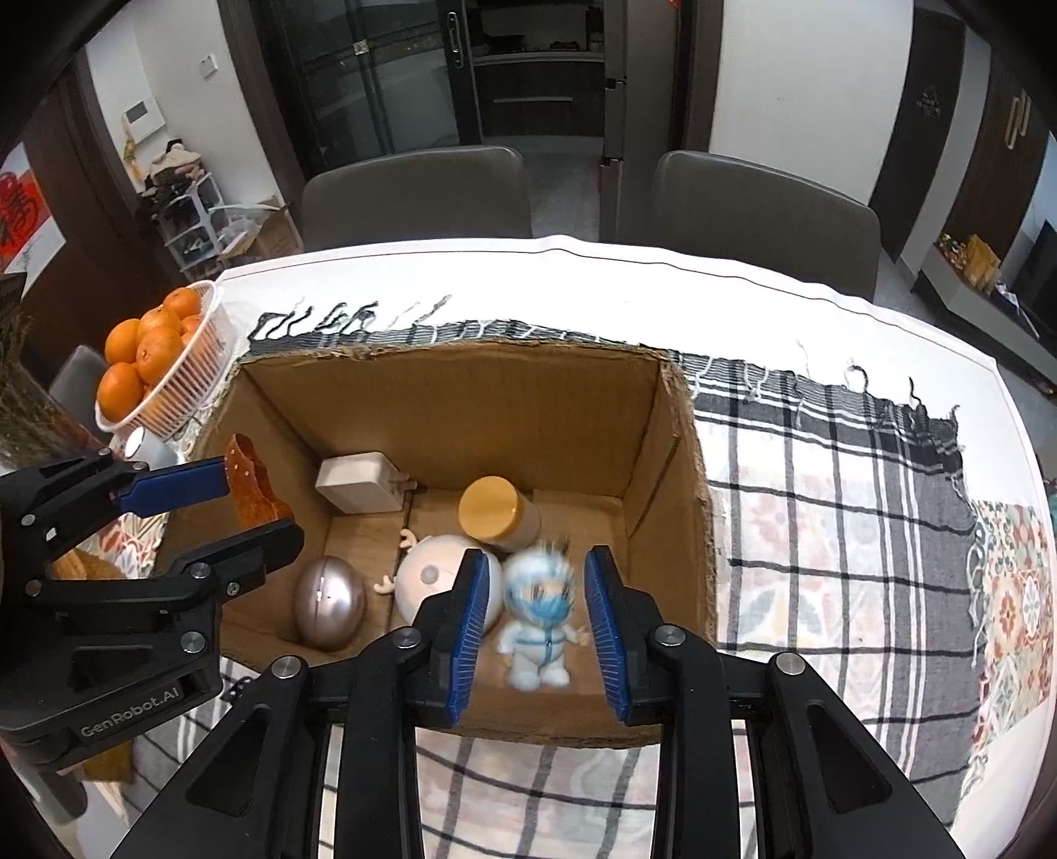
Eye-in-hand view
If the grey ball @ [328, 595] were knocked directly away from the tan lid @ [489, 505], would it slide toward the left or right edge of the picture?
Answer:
left
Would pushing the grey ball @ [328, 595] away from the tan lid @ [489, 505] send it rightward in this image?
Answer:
no
